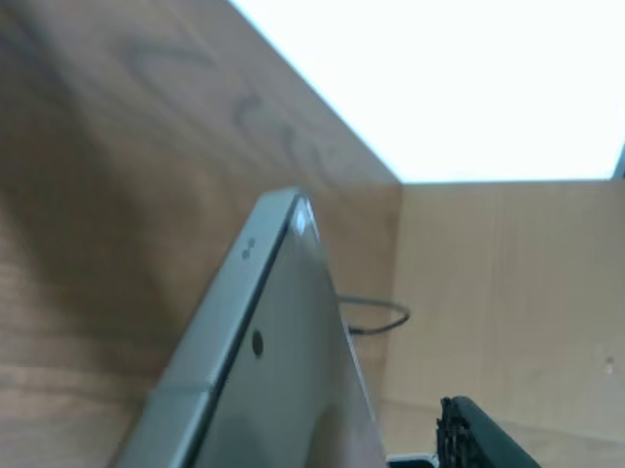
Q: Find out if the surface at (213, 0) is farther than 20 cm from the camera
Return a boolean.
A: true
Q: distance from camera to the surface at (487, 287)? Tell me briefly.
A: It's roughly 86.4 cm from the lens.
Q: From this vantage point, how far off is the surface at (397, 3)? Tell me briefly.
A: Maybe 45.0 cm.
